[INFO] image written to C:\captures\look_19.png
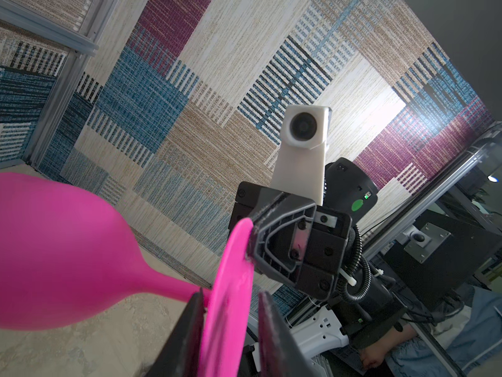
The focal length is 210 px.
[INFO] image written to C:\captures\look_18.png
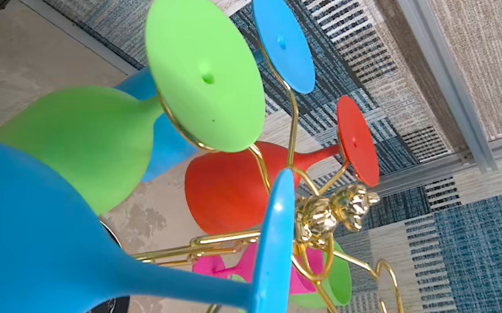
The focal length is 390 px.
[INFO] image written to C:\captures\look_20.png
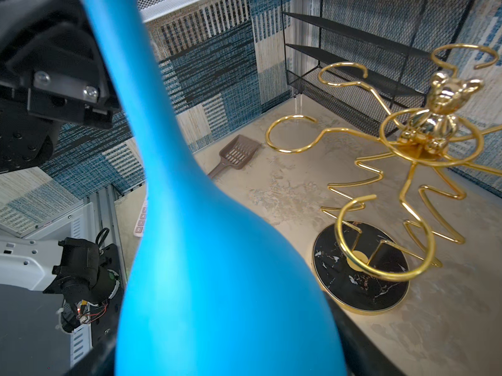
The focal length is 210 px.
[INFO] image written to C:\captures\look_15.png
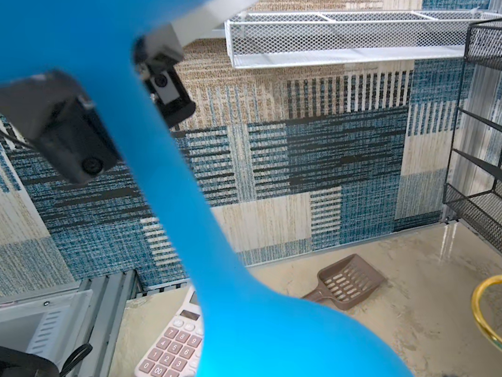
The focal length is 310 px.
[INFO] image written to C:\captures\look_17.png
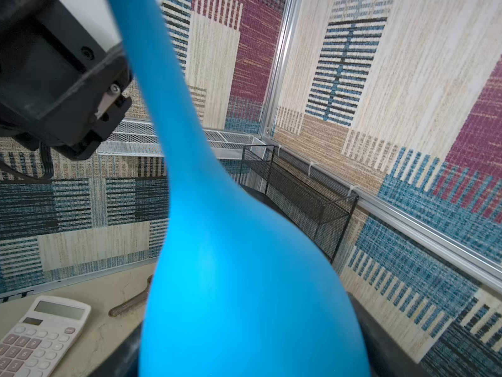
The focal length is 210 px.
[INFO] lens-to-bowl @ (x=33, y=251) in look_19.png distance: 0.094 m
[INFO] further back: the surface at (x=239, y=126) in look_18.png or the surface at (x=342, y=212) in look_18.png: the surface at (x=342, y=212) in look_18.png
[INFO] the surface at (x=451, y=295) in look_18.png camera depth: 0.770 m
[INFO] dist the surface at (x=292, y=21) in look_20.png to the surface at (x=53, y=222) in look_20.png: 0.923 m
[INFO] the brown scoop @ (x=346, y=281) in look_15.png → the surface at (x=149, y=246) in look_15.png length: 0.382 m
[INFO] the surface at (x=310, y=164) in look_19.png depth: 0.190 m
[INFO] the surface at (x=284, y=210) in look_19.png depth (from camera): 0.151 m
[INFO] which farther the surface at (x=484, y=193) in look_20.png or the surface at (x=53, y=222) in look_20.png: the surface at (x=53, y=222) in look_20.png
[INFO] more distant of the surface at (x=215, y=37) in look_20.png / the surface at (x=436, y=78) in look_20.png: the surface at (x=215, y=37) in look_20.png
